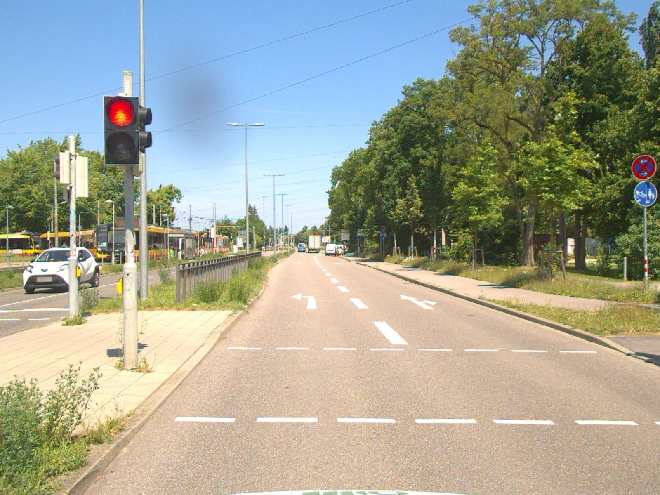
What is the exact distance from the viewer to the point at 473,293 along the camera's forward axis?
19.8 m

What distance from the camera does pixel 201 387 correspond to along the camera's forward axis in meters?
7.14

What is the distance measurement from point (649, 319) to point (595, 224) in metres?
22.2

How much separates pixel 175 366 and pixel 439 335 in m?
4.92

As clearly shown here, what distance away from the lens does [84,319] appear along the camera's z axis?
486 inches

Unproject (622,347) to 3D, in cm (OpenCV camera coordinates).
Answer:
(442, 143, 1014)

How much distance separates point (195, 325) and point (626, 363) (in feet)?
22.3

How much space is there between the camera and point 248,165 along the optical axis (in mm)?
41628

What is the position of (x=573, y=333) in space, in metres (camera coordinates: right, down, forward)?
(4.27, 1.44, 11.76)

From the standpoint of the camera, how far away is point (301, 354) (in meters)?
9.26

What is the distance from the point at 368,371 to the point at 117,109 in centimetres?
413

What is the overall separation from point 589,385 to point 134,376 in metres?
5.08

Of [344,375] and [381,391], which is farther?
[344,375]

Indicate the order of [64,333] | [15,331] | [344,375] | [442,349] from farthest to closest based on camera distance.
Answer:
[15,331]
[64,333]
[442,349]
[344,375]

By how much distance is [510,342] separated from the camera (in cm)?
1069

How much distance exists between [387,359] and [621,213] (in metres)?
25.2

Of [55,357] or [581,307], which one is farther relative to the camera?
[581,307]

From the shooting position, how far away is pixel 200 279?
705 inches

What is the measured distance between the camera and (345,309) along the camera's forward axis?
16.0m

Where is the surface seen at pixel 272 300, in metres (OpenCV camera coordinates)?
(-1.60, 1.40, 18.61)

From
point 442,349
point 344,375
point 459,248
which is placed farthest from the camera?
point 459,248

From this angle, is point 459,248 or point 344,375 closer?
point 344,375

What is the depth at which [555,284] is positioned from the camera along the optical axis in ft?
67.5
